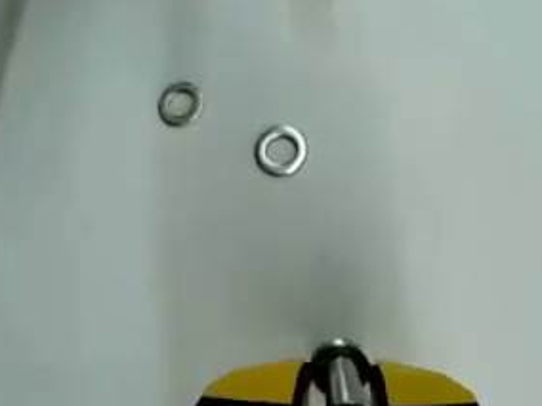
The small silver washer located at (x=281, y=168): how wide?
1.8 centimeters
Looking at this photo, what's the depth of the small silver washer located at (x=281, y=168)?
14.7 centimeters
